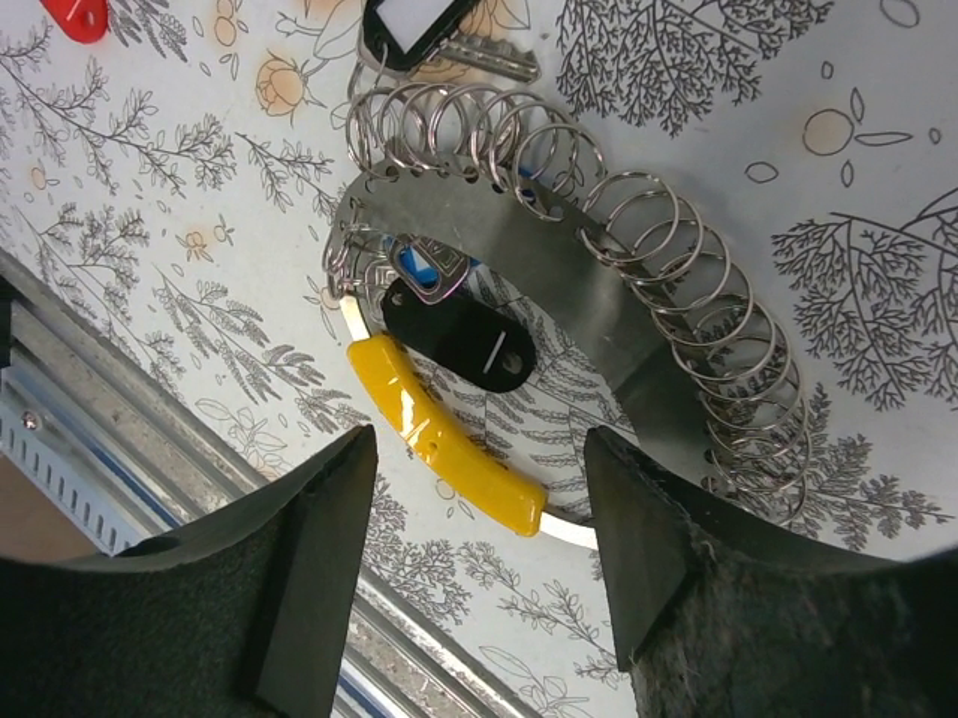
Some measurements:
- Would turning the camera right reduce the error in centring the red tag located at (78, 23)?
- no
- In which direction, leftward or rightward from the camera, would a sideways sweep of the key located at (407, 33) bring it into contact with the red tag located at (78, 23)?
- leftward
